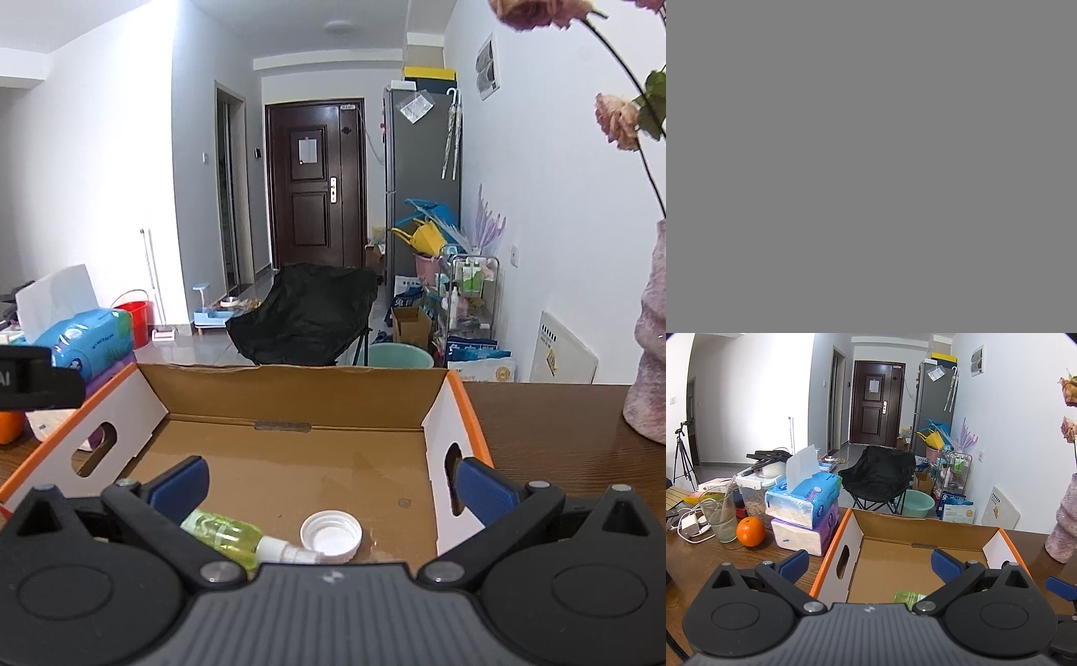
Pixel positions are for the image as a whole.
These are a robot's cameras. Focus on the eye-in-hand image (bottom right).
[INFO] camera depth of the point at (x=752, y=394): 2.11 meters
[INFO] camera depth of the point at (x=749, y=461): 2.65 meters
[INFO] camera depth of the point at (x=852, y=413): 4.16 meters
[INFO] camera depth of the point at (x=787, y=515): 0.31 meters
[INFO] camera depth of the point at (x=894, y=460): 1.55 meters
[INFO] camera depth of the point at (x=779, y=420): 2.29 meters
